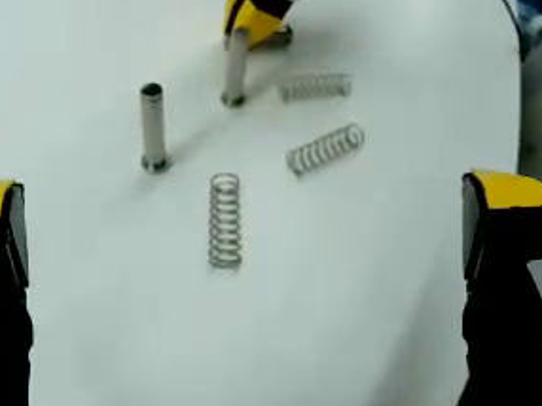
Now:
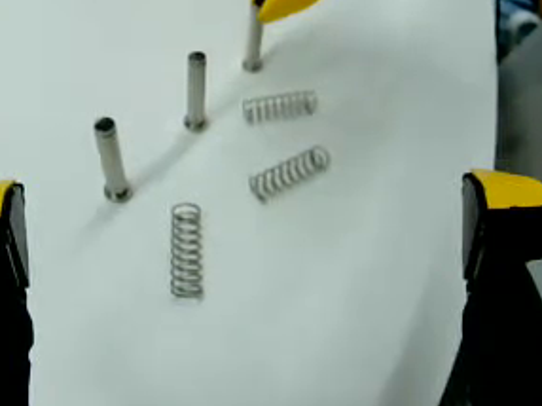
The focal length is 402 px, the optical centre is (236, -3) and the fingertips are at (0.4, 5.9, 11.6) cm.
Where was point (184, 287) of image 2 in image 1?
[222, 256]
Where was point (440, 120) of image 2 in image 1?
[464, 110]
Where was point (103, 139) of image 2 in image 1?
[148, 105]
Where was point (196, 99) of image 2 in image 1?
[234, 75]
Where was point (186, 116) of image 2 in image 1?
[224, 92]
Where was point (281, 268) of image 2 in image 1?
[316, 241]
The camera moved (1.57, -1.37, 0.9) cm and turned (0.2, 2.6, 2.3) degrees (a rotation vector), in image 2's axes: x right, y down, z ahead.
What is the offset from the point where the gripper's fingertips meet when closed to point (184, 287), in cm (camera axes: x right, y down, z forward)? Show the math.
In image 1: (222, 256)
Lens distortion: too large to triangulate
Estimated depth ≈ 16.3 cm
Right of the camera ≈ -2.6 cm
Down from the camera ≈ 14.5 cm
From the fingertips = (right, down, depth) - fingertips = (-2.6, 14.5, 16.3) - (0.4, 5.9, 11.6) = (-3.0, 8.6, 4.7) cm
Is that point where the fingertips would close? no
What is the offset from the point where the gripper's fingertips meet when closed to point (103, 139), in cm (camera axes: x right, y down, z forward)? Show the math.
In image 1: (148, 105)
Lens distortion: too large to triangulate
Estimated depth ≈ 18.2 cm
Right of the camera ≈ -6.6 cm
Down from the camera ≈ 7.0 cm
From the fingertips = (right, down, depth) - fingertips = (-6.6, 7.0, 18.2) - (0.4, 5.9, 11.6) = (-7.0, 1.1, 6.6) cm
Is that point where the fingertips would close? no
